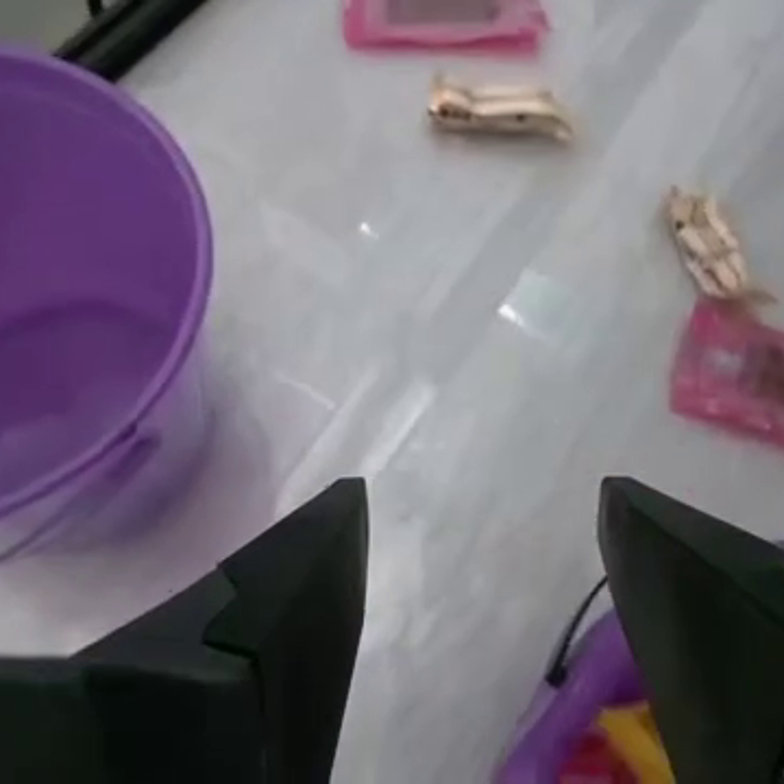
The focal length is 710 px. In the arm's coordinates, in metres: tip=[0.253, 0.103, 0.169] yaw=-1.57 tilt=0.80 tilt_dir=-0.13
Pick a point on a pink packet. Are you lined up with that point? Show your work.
Pink packet: pixel (761, 384)
Going straight down, the gripper lands at: (391, 644)
Gap right in the picture ≈ 0.165 m
Gap up in the picture ≈ 0.113 m
Picture right, in the arm's axes = (cos(yaw), sin(yaw)) = (cos(-1.57), sin(-1.57)) = (0.001, -1.000)
Picture up, in the arm's axes = (-sin(yaw), cos(yaw)) = (1.000, 0.001)
Move = gap right * picture right + gap up * picture up = 0.165 * (0.001, -1.000) + 0.113 * (1.000, 0.001) = (0.113, -0.165) m
Target = tip + move = (0.253, 0.103) + (0.113, -0.165) = (0.366, -0.062) m
Length of the move = sqrt(0.113^2 + (-0.165)^2) = 0.200 m
Lined up (within 0.02 m)? 0.200 >= 0.02, so no
